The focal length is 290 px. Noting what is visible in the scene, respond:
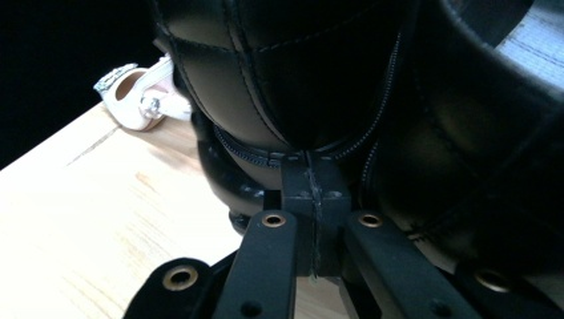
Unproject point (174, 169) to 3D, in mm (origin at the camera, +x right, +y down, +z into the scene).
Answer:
(-114, 11, 311)

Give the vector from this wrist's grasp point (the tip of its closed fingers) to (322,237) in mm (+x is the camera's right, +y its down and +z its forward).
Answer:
(3, 16, -29)

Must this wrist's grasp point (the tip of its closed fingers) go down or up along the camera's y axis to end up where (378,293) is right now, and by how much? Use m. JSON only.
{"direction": "down", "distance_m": 0.020}

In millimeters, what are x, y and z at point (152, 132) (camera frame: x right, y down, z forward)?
(-159, -33, 355)

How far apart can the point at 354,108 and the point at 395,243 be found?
4.7 centimetres

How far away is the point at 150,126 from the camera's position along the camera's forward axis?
0.352 meters

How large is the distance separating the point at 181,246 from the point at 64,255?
0.109 metres

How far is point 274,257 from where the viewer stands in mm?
60

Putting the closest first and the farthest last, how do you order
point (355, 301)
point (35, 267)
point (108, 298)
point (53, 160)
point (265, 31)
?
point (355, 301), point (265, 31), point (108, 298), point (35, 267), point (53, 160)

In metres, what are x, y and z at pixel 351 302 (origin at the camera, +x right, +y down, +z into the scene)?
(0.018, 0.036, 0.072)

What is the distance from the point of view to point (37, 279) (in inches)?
9.71

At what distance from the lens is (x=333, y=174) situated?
0.301 feet

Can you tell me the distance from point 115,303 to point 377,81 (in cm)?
25.1

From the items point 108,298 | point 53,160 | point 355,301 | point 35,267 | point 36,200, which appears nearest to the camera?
point 355,301

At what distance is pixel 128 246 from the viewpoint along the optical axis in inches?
10.15

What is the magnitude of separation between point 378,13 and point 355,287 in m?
0.080

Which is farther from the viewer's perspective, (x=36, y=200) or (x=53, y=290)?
(x=36, y=200)

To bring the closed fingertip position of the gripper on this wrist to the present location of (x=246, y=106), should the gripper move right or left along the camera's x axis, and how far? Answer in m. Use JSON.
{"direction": "left", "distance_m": 0.020}

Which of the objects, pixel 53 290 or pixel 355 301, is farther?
pixel 53 290

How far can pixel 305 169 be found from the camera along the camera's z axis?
9.7 cm

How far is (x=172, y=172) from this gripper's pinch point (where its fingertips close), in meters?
0.234

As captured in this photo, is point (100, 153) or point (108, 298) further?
point (100, 153)

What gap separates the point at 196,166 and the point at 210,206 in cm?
5.6

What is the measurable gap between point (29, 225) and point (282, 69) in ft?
1.070

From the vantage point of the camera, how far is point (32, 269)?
0.833 feet

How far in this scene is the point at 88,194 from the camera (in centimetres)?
30.2

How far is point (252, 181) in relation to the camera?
15.3 cm
